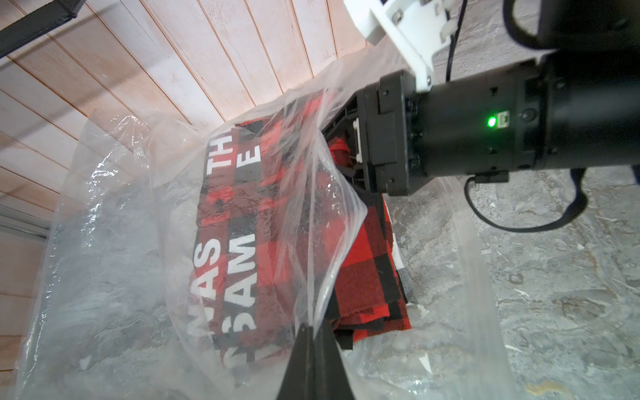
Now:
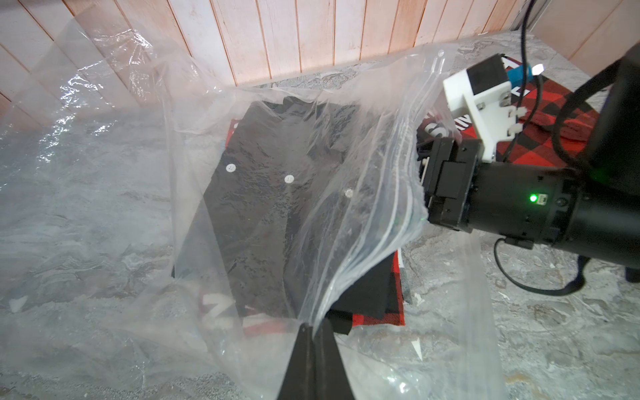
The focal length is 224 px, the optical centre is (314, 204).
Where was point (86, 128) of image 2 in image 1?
[116, 200]
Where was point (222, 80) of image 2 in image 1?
[211, 128]
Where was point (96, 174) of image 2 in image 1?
[127, 240]
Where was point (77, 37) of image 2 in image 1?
[93, 130]
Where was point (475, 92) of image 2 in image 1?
moved
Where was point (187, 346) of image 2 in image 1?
[211, 385]
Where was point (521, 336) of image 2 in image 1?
[548, 337]
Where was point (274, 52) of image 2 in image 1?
[253, 87]
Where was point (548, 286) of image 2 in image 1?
[577, 271]
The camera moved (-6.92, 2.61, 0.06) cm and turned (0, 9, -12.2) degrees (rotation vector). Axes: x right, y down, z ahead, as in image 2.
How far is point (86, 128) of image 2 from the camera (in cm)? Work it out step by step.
Match in image 1: (116, 200)
Lens distortion: small
With the camera's turn undone = (116, 200) rotated by (0, -9, 12.2) degrees = (49, 146)
Disparity in x = 49 - 86 = -37 px
Pixels from centre = 49 - 314 = -265 px
Depth = (focal length * move right - pixels from centre * move ahead) / disparity = (224 * (-6.92) - (-265) * 0.06) / (-37) = (-1550.08 - (-15.9)) / (-37) = -1534.18 / (-37) = 41.5 cm
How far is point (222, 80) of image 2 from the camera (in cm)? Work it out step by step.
Match in image 1: (211, 128)
Lens distortion: small, but non-square pixels can throw off triangulation
Estimated depth: about 46.8 cm
